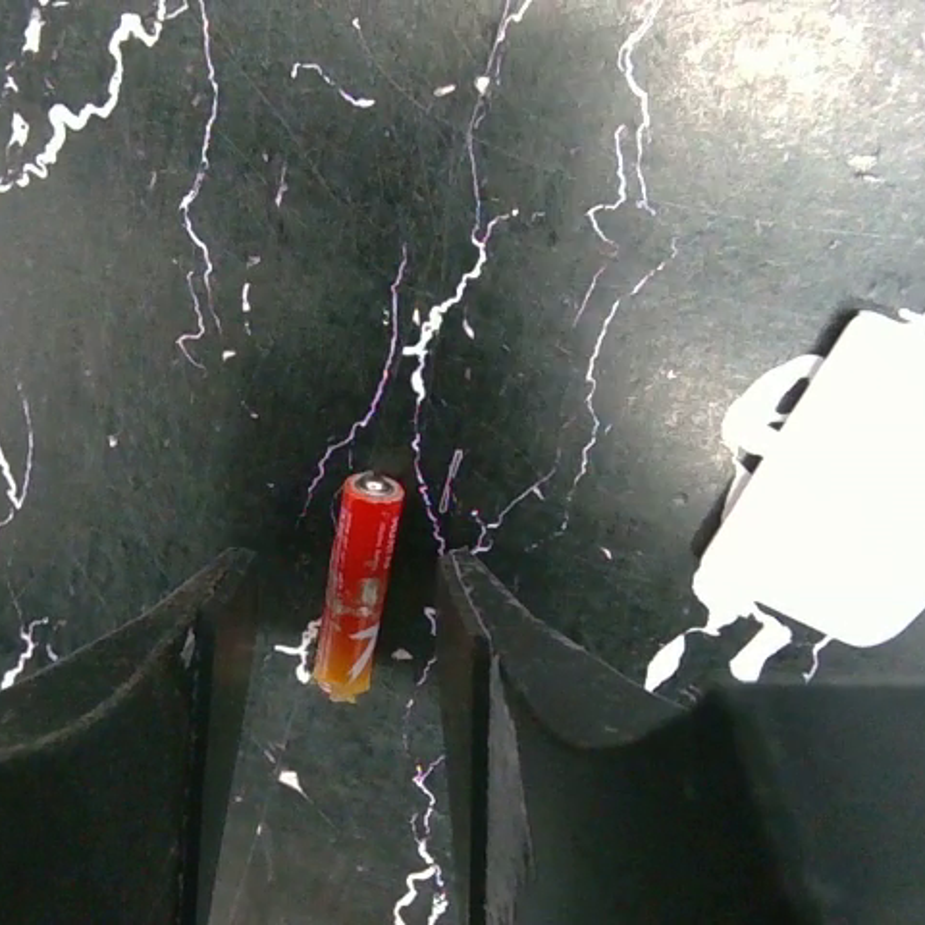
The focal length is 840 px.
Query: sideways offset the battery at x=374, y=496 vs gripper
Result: 0.6 cm right.
